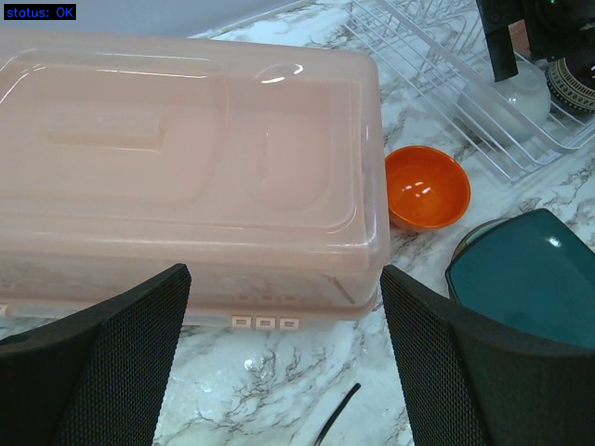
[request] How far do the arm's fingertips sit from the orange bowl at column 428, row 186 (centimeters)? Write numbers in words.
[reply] thirty-seven centimetres
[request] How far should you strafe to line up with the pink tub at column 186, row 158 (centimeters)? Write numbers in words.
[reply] left by seven centimetres
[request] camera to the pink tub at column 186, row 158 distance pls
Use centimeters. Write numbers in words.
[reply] twenty-five centimetres
